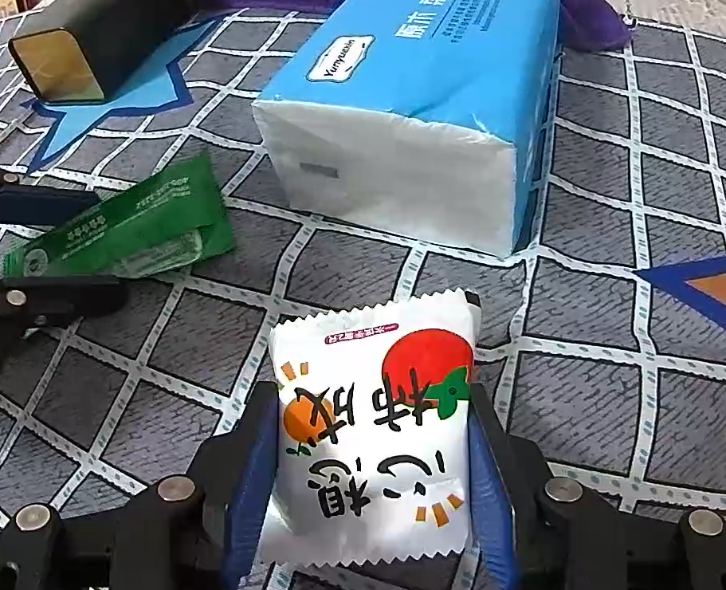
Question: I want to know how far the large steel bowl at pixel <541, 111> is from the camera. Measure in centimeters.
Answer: not found

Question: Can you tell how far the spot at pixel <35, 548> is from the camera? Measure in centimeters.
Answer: about 5.5 centimeters

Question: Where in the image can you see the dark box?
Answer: <104, 22>

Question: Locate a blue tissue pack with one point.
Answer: <424, 87>

